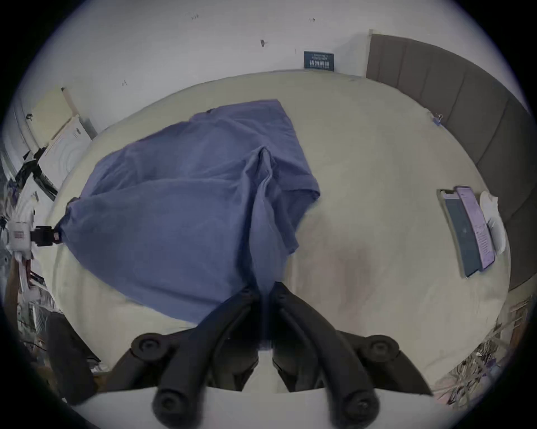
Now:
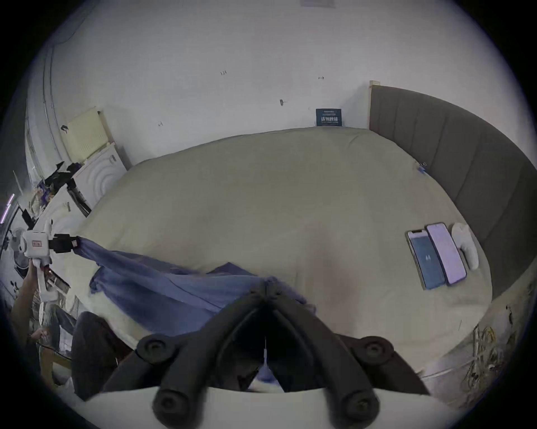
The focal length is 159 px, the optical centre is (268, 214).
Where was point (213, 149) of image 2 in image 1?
[178, 97]
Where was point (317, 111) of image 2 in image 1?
[305, 53]
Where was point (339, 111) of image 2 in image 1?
[331, 55]
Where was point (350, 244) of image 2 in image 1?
[369, 199]
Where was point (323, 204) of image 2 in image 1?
[318, 137]
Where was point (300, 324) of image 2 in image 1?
on the gripper
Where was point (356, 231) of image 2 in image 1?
[374, 178]
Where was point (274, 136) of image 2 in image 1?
[252, 77]
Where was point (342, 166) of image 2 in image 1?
[340, 100]
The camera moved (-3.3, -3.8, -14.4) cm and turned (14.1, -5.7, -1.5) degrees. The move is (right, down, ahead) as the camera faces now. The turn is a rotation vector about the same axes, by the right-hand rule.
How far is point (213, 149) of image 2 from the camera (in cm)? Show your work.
In image 1: (178, 97)
Lens distortion: too large to triangulate
Depth by eye ≈ 86.3 cm
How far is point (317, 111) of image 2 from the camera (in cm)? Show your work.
In image 1: (305, 53)
Lens distortion: too large to triangulate
Depth by eye ≈ 87.1 cm
